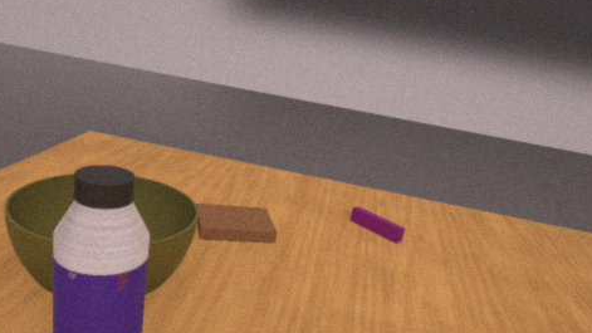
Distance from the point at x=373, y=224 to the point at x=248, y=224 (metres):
0.14 meters
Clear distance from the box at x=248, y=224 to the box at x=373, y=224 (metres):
0.10 meters
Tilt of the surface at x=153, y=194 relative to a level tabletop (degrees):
83°
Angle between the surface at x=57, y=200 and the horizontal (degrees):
77°
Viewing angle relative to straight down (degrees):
73°
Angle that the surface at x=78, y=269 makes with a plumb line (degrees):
1°
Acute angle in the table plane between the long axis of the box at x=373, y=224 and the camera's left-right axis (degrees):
43°
